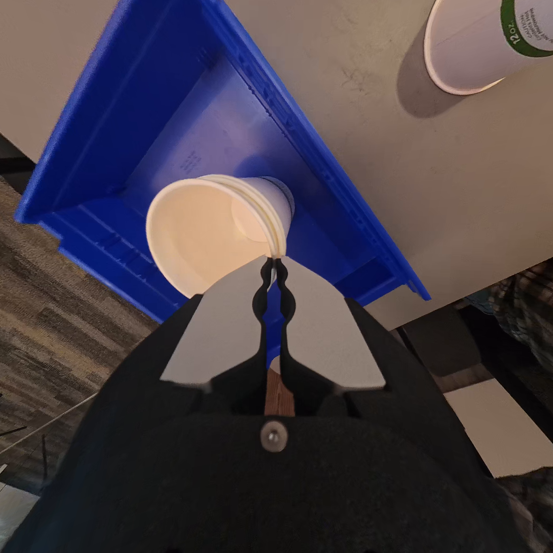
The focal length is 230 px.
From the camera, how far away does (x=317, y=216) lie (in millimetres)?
270

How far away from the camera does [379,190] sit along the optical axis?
0.25 m

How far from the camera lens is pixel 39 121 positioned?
0.24 meters

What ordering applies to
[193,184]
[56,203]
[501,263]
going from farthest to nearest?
[501,263], [56,203], [193,184]

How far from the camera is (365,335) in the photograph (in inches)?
3.08

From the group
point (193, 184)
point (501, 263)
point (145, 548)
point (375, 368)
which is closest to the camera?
point (145, 548)

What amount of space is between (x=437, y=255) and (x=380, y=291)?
9.9cm

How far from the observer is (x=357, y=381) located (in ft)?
0.21

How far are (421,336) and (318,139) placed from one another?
41.0 centimetres

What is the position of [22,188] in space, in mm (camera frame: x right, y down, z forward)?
(-1021, -353, 930)

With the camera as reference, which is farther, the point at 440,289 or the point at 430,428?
the point at 440,289

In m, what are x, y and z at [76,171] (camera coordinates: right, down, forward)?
(-0.163, -0.085, 0.189)

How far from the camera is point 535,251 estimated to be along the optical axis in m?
0.28

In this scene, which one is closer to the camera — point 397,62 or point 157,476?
point 157,476

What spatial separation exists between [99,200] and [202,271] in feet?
0.56

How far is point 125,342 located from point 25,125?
158.5cm

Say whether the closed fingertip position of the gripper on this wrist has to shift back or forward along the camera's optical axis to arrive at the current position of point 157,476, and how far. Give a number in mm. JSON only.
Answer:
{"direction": "back", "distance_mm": 100}

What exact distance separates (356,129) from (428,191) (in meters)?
0.10

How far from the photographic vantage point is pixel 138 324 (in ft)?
4.68

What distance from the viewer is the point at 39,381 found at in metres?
1.79

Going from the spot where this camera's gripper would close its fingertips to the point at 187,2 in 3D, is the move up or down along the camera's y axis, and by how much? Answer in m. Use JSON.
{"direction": "up", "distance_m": 0.158}

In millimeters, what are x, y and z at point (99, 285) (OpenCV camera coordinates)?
(-987, 52, 1296)

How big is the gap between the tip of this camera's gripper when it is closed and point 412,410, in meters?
0.10

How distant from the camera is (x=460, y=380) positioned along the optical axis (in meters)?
1.51

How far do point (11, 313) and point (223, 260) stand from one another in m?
2.05

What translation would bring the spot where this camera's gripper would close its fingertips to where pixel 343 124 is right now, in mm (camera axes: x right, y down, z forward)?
(66, -138, 82)

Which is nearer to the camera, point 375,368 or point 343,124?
point 375,368
